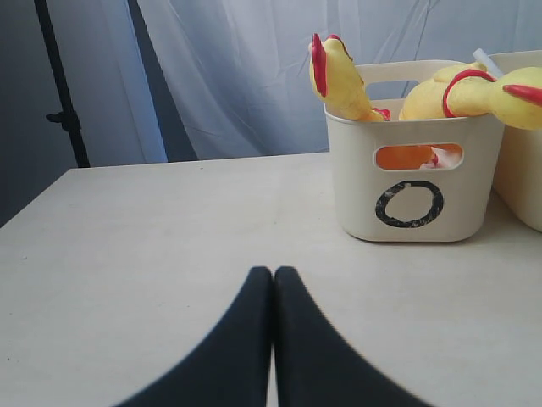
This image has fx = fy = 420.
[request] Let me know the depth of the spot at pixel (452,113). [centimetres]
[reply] 37.4
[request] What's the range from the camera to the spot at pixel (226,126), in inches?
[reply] 37.5
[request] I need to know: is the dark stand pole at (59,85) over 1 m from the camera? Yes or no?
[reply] No
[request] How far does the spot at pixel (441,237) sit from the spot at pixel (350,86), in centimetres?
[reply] 20.4
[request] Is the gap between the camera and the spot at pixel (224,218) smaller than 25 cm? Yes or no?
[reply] No
